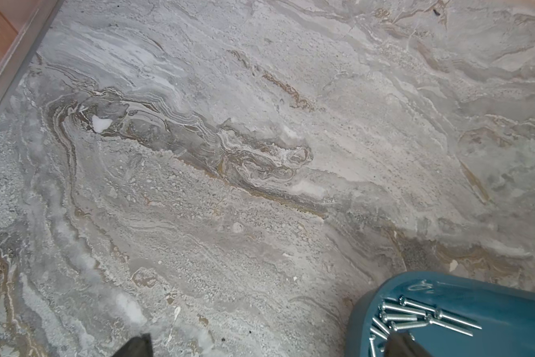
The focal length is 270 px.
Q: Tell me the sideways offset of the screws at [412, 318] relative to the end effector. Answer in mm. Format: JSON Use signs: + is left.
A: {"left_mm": -129}
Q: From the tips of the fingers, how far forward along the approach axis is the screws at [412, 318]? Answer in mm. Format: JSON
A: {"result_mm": 107}
